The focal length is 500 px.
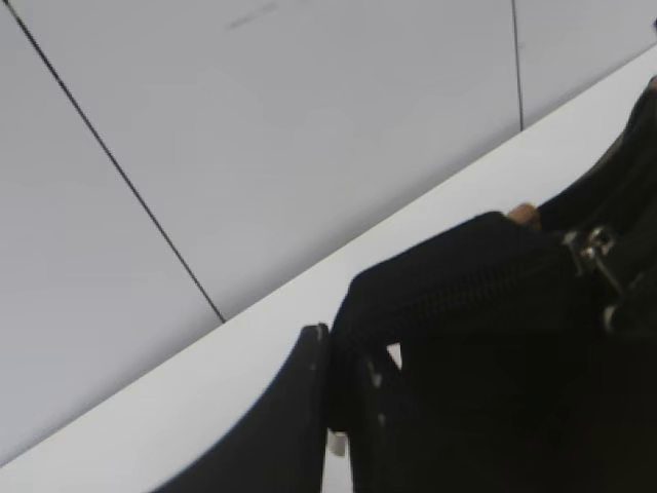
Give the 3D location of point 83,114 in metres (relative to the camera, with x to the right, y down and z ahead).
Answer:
(-0.177, -0.083, 0.368)

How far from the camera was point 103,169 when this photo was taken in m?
0.386

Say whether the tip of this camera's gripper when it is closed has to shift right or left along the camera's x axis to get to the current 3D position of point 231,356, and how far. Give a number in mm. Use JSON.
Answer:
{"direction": "left", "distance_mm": 82}

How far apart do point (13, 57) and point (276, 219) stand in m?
0.245

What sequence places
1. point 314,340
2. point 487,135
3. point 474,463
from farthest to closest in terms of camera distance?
point 487,135
point 314,340
point 474,463

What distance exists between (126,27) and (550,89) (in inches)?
19.46

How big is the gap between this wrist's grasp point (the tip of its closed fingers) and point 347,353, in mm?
22

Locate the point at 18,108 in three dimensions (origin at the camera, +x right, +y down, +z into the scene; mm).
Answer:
(-209, -82, 344)

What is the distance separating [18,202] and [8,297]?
7.6 cm

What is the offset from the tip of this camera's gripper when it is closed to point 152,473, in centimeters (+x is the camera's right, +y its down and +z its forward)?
(-12.5, 13.4, 23.4)

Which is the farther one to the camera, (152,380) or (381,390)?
(152,380)

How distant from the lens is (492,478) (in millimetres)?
64

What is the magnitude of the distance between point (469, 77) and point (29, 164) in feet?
1.392

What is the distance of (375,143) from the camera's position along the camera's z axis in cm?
51.7

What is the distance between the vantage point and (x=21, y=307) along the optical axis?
392mm

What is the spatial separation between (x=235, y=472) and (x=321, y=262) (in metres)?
0.410

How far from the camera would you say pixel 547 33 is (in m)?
0.578

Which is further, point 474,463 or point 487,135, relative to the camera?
point 487,135

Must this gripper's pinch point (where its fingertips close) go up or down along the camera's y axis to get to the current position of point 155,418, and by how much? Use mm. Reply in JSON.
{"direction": "down", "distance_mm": 110}

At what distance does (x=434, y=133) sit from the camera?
1.821 ft

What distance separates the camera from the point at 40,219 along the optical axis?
1.227ft

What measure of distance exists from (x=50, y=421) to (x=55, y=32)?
0.320 meters

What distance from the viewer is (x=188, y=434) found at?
370 mm

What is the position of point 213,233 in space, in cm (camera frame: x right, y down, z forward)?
(-10.5, 0.4, 46.0)

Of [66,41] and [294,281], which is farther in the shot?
[294,281]

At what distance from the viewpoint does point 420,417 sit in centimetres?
8.0

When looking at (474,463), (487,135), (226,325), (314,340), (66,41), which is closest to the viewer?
(474,463)
